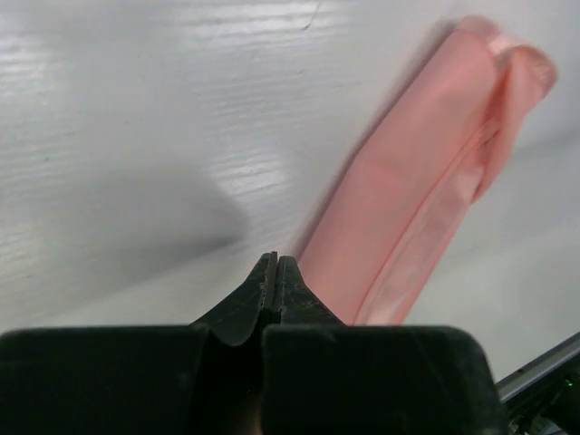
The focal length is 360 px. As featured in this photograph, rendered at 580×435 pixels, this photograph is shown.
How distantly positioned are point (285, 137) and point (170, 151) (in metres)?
0.049

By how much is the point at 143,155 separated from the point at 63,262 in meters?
0.052

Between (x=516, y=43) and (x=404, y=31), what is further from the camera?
(x=516, y=43)

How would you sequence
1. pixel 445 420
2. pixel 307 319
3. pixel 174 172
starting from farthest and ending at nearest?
pixel 174 172, pixel 307 319, pixel 445 420

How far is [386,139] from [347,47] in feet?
0.151

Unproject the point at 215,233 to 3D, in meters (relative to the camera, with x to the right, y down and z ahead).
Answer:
(-0.035, 0.005, 0.158)

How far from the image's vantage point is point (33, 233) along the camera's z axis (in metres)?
0.127

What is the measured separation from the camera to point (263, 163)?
0.511 ft

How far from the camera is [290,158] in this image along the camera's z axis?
160 mm

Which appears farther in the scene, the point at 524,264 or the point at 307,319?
the point at 524,264

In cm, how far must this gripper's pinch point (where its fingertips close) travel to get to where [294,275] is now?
3.4

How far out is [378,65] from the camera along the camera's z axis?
0.530 ft

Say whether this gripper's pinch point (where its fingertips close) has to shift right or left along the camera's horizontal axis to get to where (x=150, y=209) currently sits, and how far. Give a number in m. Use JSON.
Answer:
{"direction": "left", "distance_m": 0.051}

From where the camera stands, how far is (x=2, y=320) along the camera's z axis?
0.438 ft

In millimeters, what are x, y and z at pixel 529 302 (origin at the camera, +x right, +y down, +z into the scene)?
(219, 73, 324)

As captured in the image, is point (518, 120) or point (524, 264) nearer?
point (518, 120)

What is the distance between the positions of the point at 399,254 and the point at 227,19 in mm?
148

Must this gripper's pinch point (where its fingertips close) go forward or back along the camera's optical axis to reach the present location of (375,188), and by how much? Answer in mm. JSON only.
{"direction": "forward", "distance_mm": 31}

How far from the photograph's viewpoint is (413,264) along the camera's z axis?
215 mm

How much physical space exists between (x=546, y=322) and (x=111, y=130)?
16.48 inches

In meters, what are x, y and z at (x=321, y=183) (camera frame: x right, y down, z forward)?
(0.014, -0.019, 0.173)

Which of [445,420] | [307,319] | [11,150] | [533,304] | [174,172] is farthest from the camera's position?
[533,304]

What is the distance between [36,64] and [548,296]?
0.415 metres

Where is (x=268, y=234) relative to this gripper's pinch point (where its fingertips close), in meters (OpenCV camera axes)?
(-0.006, -0.011, 0.021)

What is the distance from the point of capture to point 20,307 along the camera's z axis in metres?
0.135

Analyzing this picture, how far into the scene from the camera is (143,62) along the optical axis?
0.121 metres

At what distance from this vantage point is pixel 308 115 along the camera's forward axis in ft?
0.512
